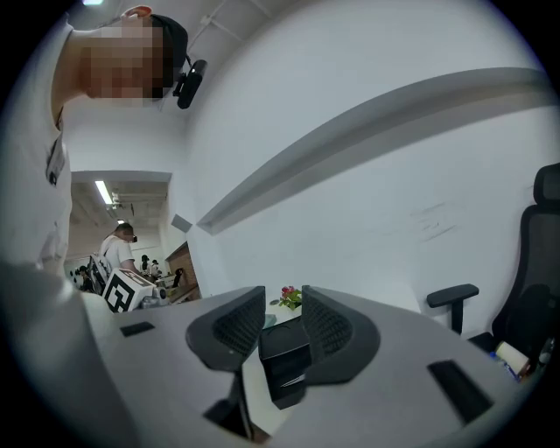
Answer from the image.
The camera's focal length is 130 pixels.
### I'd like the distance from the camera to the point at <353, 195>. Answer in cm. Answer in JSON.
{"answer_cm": 51}

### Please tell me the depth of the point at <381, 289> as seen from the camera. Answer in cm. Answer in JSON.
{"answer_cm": 46}

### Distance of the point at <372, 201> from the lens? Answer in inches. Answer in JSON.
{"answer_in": 18}

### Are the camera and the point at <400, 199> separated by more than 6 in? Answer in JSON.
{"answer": true}

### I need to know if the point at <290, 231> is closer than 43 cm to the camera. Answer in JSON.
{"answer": false}

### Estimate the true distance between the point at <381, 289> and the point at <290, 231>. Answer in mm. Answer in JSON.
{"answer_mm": 517}

